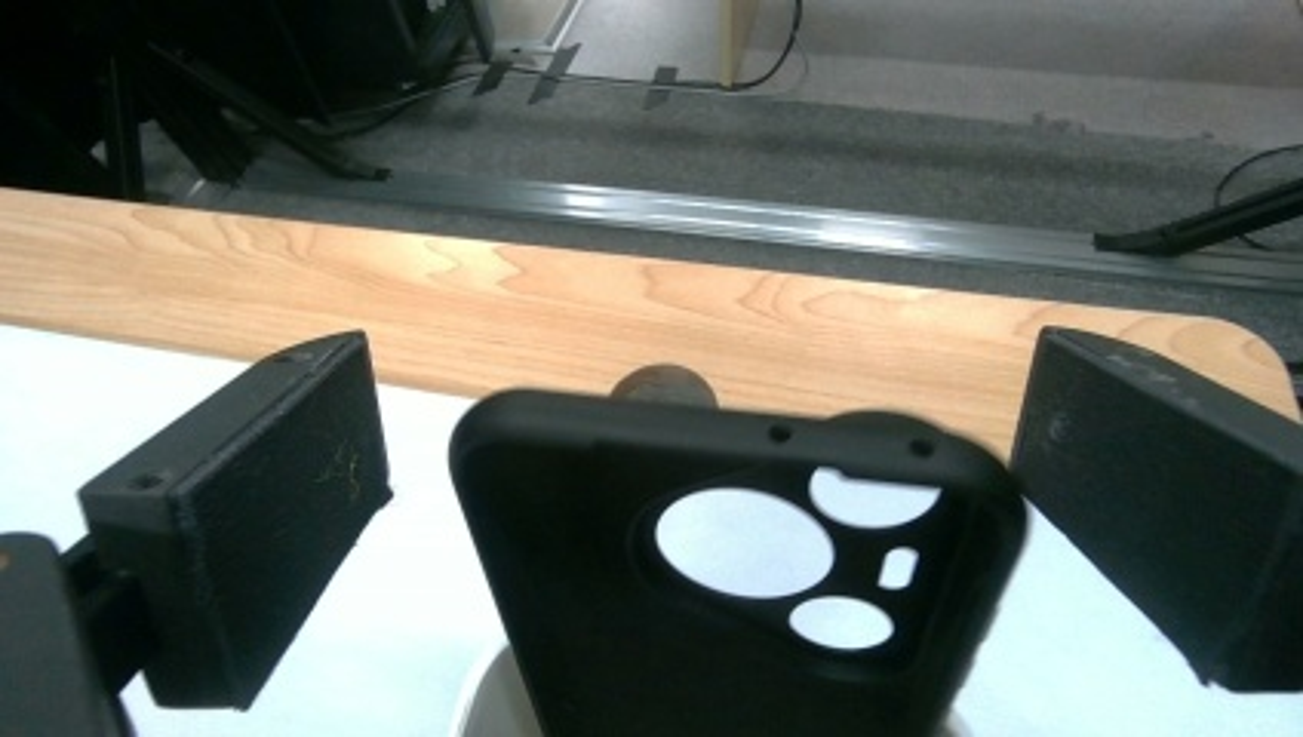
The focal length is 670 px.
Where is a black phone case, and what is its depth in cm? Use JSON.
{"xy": [659, 655], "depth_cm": 11.4}
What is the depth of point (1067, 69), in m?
1.38
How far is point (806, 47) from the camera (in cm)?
149.4
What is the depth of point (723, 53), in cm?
137.9
